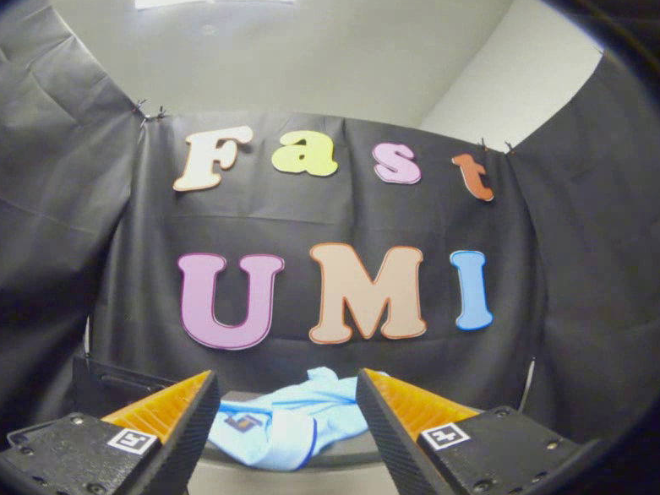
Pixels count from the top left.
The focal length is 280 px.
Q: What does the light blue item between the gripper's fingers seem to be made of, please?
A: It seems to be made of soft fabric.
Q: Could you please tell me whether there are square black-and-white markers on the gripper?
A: Yes, there is a square black-and-white marker on each side of the gripper.
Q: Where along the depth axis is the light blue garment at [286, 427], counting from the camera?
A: around 203 millimetres
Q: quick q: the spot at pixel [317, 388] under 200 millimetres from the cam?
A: no
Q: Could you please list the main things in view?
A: Colourful letters, dark backdrop, light blue cloth, gripper fingers.
